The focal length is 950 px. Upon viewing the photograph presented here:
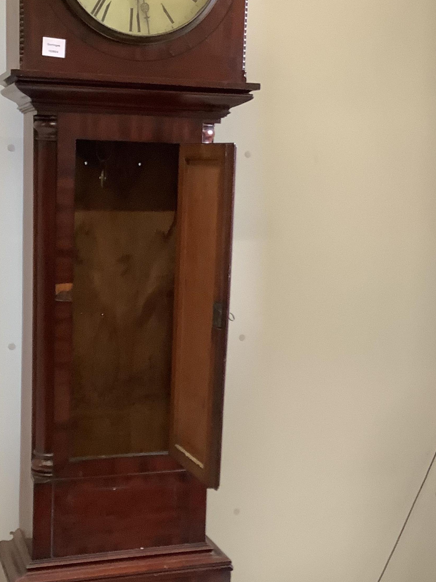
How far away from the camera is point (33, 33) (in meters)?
1.62

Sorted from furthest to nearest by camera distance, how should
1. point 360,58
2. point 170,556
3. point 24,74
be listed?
point 360,58 > point 170,556 > point 24,74

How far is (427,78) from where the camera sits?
2.33 meters

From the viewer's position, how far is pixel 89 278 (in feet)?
6.08

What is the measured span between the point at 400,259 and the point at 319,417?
43 cm

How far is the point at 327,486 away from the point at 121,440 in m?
0.66

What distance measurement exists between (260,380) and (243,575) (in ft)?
1.56

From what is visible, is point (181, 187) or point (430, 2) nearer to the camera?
point (181, 187)

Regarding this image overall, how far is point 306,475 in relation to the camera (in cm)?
233

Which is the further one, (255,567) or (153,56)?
(255,567)

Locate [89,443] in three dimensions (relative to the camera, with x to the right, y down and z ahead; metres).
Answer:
(-0.26, 0.31, 1.89)

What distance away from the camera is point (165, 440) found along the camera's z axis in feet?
6.37

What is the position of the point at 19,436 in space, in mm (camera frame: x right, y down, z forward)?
(-433, 318, 2047)

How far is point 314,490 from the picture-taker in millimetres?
2339

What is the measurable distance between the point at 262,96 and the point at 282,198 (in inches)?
9.3

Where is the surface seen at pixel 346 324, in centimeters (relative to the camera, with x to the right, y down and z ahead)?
(31, 8, 232)

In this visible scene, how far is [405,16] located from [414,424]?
997mm

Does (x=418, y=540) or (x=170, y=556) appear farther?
(x=418, y=540)

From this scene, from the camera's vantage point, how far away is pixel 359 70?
2256 millimetres

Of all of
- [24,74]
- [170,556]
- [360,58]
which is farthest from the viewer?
[360,58]

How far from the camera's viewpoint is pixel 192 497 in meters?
1.92

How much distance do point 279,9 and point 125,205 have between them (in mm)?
639

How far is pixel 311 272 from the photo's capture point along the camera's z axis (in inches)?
89.6
